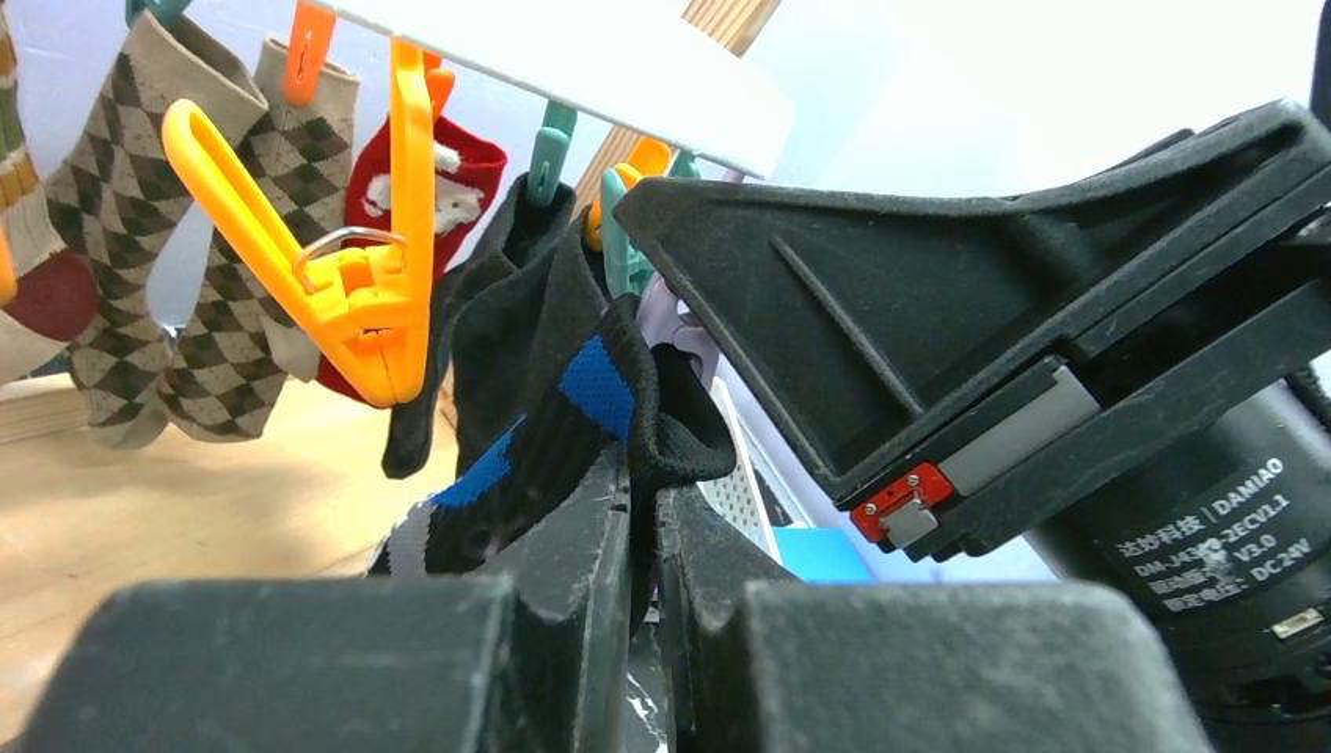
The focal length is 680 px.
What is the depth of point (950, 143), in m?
0.784
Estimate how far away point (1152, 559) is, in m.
0.125
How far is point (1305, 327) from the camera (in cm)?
10.0
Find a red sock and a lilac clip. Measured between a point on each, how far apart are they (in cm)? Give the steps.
Red sock: at (468, 157), depth ~ 33.7 cm
Lilac clip: at (667, 322), depth ~ 16.5 cm
Gap in the image plane ~ 13.7 cm
Depth gap = 33.7 - 16.5 = 17.2 cm
Straight-line distance = sqrt(gap in the image plane**2 + depth gap**2) = sqrt(13.7**2 + 17.2**2) = 22.0 cm
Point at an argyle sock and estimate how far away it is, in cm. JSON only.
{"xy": [118, 196], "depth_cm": 33.3}
